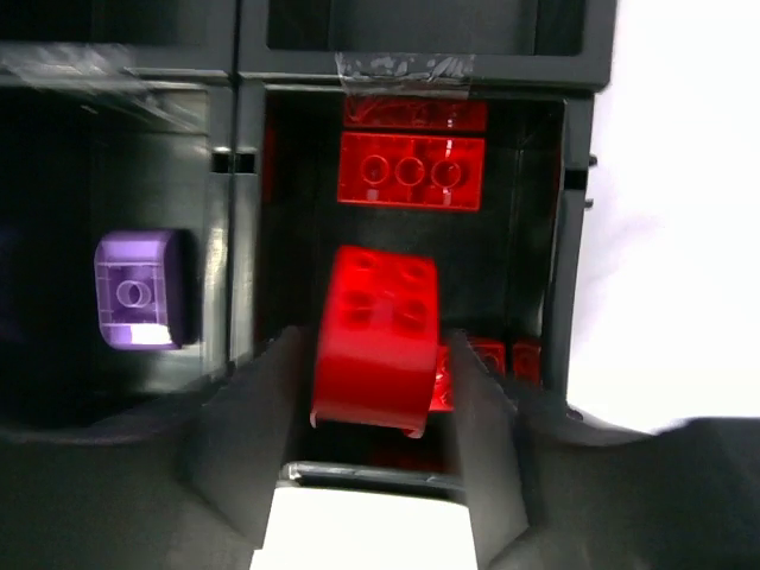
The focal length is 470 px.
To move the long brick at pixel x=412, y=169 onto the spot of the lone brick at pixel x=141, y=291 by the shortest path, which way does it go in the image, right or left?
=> Left
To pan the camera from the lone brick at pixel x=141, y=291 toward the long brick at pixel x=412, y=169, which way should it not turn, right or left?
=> Left
